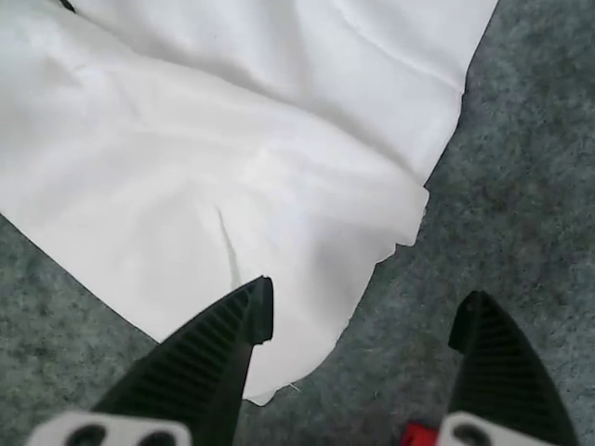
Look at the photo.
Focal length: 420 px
Q1. what is distance of the spot at x=249, y=297 to the camera
Round it. Use a full sentence.
A1. Along the camera's viewing axis, the spot at x=249, y=297 is 12 cm out.

Q2. At what distance from the camera does the spot at x=548, y=168 appear? Round it. Use a full sentence.
A2. The distance from the camera to the spot at x=548, y=168 is 19 cm.

Q3. Tell me the distance from the camera to the spot at x=72, y=214. Round it. Use a full sentence.
A3. The spot at x=72, y=214 sits 18 cm from the camera.

Q4. Find the distance between the spot at x=549, y=270 and the camera. Round it. Use a full sentence.
A4. In this image, the depth of the spot at x=549, y=270 is roughly 21 cm.

Q5. For the log: distance between the spot at x=530, y=227 and the spot at x=249, y=297? Round it. Use a full sentence.
A5. Measured in 3D, the distance from the spot at x=530, y=227 to the spot at x=249, y=297 is 15 cm.

Q6. How far apart, point to point, are the spot at x=63, y=320 and the spot at x=100, y=222? Round it. Use a full sentence.
A6. Between the spot at x=63, y=320 and the spot at x=100, y=222, the distance is 5 cm.

Q7. Estimate the real-world distance between the spot at x=548, y=168 and the spot at x=72, y=214. Round it. Use a full sentence.
A7. The Euclidean distance from the spot at x=548, y=168 to the spot at x=72, y=214 measures 21 cm.

